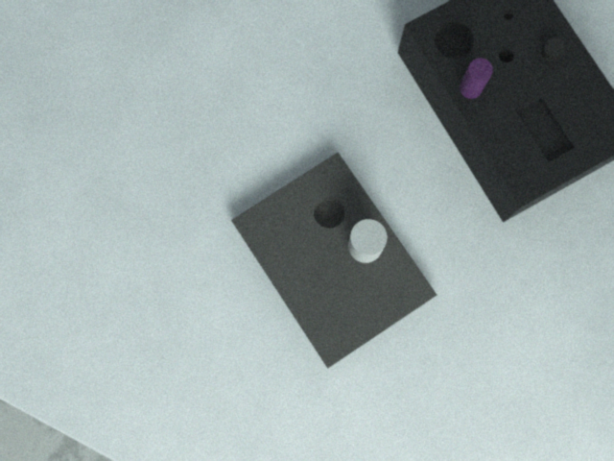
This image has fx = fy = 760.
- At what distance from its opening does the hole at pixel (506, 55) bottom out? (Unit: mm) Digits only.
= 14
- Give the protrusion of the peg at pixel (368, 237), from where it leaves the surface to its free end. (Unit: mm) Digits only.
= 37
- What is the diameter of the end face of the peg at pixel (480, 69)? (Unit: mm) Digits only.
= 18
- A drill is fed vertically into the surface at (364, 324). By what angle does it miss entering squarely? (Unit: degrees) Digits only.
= 0
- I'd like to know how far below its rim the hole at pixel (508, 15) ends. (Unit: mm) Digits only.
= 5
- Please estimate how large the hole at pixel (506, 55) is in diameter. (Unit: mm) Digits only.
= 12
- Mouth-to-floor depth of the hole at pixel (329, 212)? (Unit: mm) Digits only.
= 11
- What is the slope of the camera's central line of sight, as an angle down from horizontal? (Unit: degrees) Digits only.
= 79
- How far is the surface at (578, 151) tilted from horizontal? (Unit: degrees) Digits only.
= 1
